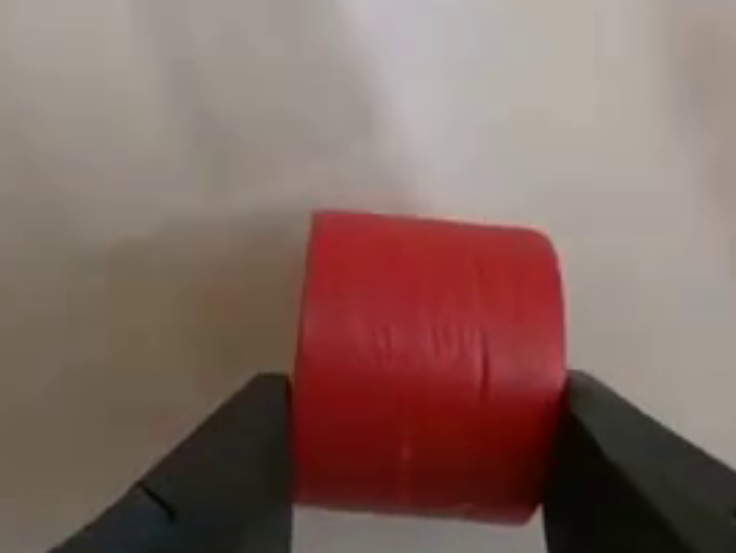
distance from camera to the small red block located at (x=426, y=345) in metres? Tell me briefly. Roughly 0.097 m from the viewpoint.
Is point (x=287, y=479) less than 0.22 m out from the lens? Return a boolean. True
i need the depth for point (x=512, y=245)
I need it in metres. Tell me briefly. Roughly 0.108 m.
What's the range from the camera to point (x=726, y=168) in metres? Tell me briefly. 0.145 m from the camera.
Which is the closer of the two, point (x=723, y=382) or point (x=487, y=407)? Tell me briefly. Point (x=487, y=407) sits closer.
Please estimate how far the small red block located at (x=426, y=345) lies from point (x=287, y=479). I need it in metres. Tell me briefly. Roughly 0.021 m.
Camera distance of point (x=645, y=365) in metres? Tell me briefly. Looks like 0.146 m.
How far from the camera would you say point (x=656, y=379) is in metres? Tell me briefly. 0.147 m from the camera.
